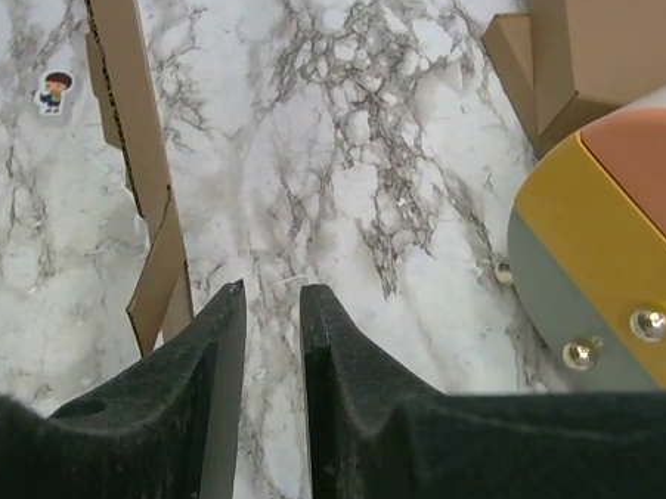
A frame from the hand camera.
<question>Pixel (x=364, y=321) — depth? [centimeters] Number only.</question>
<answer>46.0</answer>
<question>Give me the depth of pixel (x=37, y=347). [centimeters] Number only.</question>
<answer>40.7</answer>
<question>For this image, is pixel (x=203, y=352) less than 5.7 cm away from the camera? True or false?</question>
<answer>False.</answer>
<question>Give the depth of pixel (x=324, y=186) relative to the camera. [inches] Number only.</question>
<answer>19.8</answer>
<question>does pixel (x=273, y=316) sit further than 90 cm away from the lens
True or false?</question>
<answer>False.</answer>
